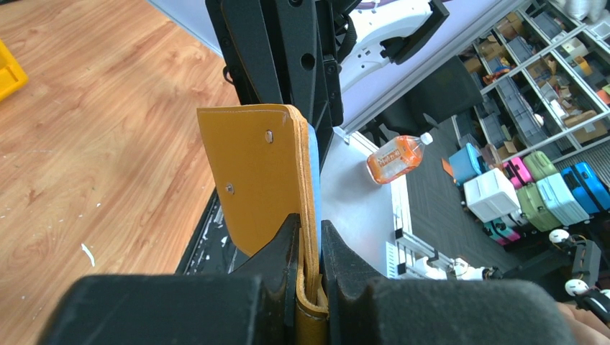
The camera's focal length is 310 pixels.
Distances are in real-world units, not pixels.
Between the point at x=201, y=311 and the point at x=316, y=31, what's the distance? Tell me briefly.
The distance is about 163 mm.

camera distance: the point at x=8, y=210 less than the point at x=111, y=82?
Yes

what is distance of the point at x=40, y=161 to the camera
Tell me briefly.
Around 413 mm.

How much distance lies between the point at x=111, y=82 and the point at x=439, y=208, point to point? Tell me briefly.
~3209 mm

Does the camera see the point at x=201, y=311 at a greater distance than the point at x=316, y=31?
No

